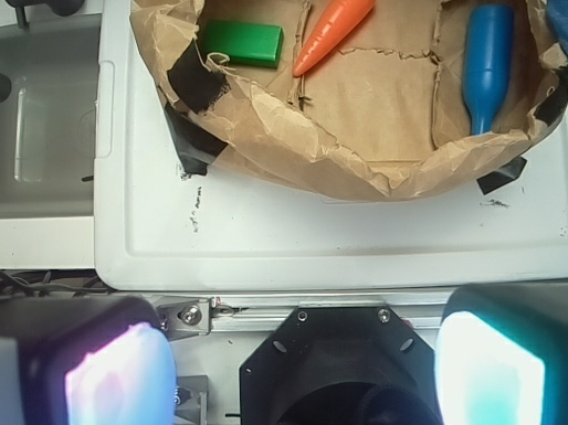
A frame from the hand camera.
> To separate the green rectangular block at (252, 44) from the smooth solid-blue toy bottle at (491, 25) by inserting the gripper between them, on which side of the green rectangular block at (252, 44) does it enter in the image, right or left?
Right.
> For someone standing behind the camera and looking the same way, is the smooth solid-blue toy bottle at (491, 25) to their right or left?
Right.
